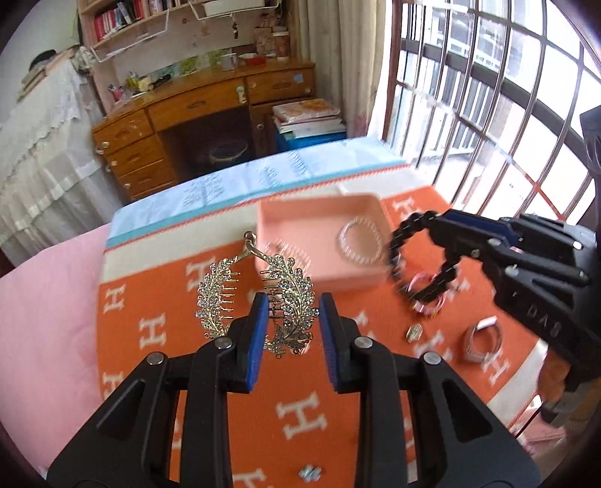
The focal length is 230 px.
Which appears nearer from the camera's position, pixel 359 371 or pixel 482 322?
pixel 359 371

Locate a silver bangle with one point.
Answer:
[482,338]

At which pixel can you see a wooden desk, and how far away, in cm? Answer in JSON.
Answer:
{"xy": [211, 108], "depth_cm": 93.8}

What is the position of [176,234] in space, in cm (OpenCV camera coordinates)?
(-20.3, -0.2, 36.1)

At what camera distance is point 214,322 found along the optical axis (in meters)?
0.128

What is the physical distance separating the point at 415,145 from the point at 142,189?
4.822 feet

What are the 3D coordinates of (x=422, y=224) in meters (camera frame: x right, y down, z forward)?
(0.094, -0.008, 0.151)

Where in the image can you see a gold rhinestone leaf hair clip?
[221, 296]

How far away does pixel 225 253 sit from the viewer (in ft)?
1.091

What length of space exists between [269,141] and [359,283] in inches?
42.72

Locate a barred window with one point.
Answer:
(488, 94)

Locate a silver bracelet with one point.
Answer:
(360, 240)

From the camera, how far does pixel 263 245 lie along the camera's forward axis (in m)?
0.312

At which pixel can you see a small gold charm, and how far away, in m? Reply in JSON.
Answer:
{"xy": [413, 332], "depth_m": 0.239}

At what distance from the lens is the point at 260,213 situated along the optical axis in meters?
0.328

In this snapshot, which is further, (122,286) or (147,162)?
(147,162)

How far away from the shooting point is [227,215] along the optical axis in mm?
379

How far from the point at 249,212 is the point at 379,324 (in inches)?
10.42

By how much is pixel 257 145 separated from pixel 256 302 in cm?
120.1

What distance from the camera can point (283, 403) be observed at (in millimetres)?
205

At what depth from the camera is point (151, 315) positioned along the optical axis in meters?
0.271

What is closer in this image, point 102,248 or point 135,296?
point 135,296

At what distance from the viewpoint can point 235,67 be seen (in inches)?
36.46
